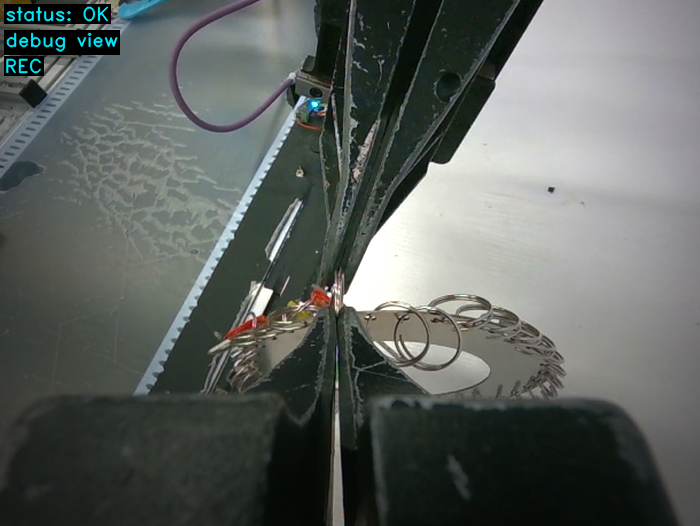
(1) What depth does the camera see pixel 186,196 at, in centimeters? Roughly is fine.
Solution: About 48 cm from the camera.
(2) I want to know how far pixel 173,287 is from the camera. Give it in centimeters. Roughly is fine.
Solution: Approximately 43 cm.
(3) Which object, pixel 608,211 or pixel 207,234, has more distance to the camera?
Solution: That would be pixel 207,234.
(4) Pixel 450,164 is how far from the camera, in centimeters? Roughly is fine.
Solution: Somewhere near 44 cm.
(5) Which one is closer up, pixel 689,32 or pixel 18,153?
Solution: Pixel 689,32 is the nearer one.
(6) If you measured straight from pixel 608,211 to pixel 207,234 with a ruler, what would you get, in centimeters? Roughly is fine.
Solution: Around 37 cm.
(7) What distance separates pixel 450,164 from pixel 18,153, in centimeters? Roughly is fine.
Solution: About 54 cm apart.
